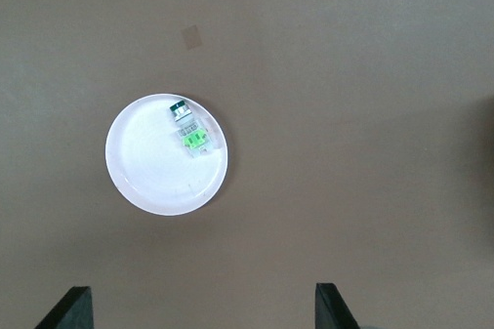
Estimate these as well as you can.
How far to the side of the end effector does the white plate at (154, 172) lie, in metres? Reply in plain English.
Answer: To be in line with the white plate at (154, 172), the fingertips should slide 0.107 m to the left.
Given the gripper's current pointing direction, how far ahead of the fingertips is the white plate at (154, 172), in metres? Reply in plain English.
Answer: Looking down the gripper's axis, the fingertips are behind the white plate at (154, 172) by 0.419 m.
